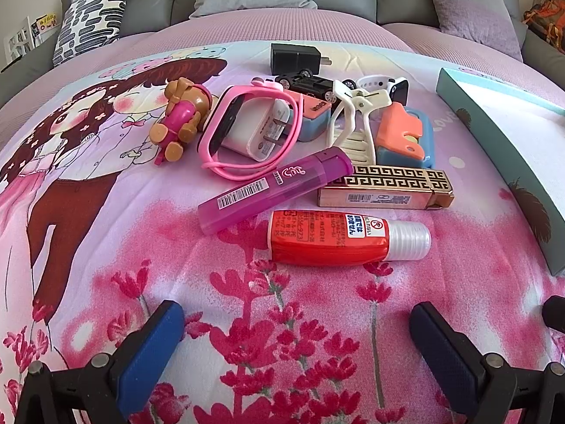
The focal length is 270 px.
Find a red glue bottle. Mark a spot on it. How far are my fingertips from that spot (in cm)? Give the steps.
Where the fingertips would meet: at (294, 297), depth ~ 13.1 cm
Red glue bottle: at (346, 238), depth ~ 11.0 cm
Forward = object depth - fingertip depth = 11.0 - 13.1 = -2.1 cm
Right of the fingertips ~ 2.2 cm
Down from the fingertips ~ -3.1 cm
Straight-line distance = sqrt(forward**2 + right**2 + down**2) = sqrt((-2.1)**2 + 2.2**2 + (-3.1)**2) = 4.3 cm
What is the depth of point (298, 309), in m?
0.106
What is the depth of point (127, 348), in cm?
6.8
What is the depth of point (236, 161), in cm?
15.9
